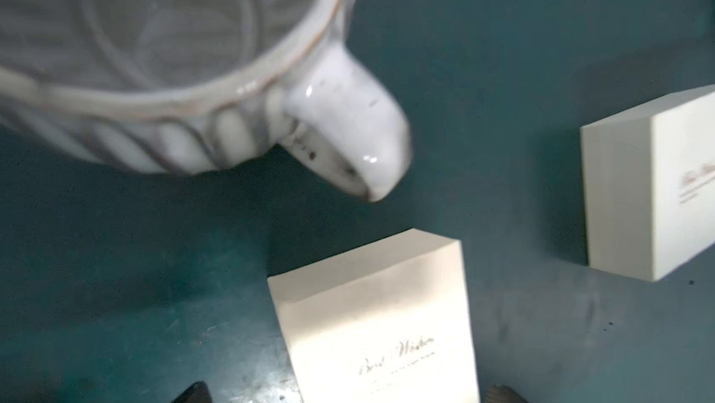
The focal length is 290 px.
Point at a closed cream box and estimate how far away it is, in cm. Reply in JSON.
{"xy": [671, 179], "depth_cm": 15.5}
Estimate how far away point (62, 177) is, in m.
0.100
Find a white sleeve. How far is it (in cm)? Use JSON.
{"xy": [378, 347], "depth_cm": 10.9}
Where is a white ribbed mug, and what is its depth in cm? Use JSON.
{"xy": [166, 103], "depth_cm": 4.6}
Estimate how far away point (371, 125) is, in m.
0.063
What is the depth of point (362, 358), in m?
0.107
